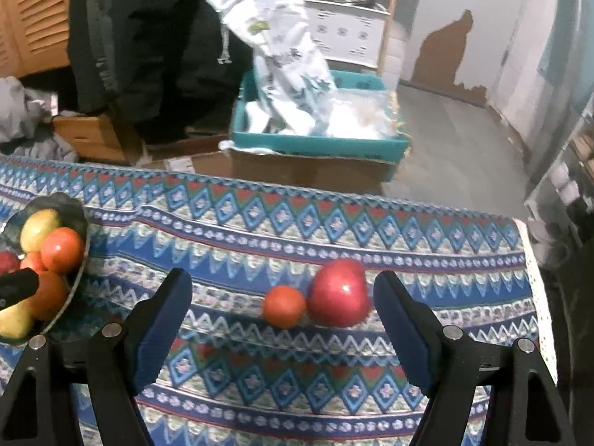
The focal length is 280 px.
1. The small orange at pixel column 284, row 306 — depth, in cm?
26.4 cm
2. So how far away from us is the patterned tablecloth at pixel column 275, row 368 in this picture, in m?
0.257 m
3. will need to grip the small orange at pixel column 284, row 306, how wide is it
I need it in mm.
45 mm
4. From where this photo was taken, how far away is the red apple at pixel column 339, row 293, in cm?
25.1 cm
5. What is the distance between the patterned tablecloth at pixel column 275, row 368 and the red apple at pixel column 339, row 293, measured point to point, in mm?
105 mm
